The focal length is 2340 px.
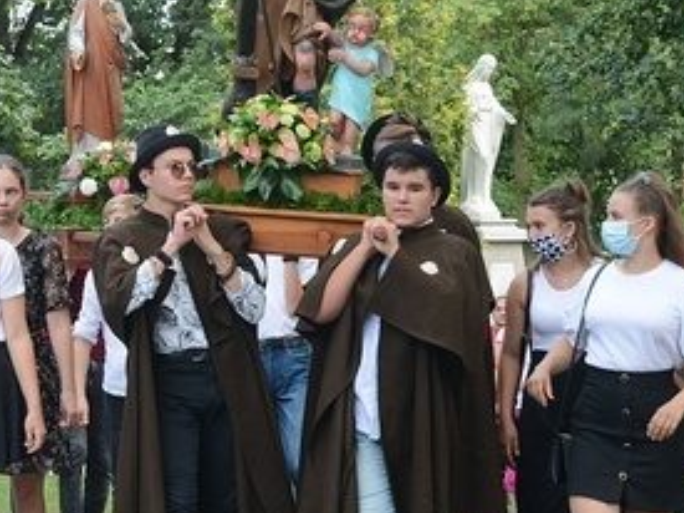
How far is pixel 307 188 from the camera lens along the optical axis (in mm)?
11499

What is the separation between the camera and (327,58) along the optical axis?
14.7 meters

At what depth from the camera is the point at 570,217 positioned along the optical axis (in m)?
9.72

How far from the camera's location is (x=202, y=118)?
3990cm

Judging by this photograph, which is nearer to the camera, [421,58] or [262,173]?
[262,173]

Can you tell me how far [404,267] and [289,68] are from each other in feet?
19.7

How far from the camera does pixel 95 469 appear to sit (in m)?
12.2

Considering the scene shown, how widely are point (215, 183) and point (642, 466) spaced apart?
12.0 feet

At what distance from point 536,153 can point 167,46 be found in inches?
289

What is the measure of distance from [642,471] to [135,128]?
106 feet

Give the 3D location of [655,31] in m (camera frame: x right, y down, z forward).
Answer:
(2.82, -2.04, 21.41)

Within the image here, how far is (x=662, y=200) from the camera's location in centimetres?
902

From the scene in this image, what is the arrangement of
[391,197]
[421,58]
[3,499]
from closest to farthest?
[391,197] < [3,499] < [421,58]

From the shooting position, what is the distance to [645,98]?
21723 mm

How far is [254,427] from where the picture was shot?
8969 millimetres

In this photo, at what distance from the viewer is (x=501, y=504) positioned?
9096 mm

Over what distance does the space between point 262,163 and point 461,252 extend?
2663 mm

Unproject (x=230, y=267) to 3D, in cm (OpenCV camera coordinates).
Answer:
(-43, 4, 898)

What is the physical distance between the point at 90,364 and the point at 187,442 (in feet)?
12.1

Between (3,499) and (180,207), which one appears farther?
(3,499)

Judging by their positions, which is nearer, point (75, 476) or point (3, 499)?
point (75, 476)

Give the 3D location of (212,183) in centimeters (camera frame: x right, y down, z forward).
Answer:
(-65, -37, 1178)

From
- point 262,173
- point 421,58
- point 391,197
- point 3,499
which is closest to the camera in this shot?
point 391,197
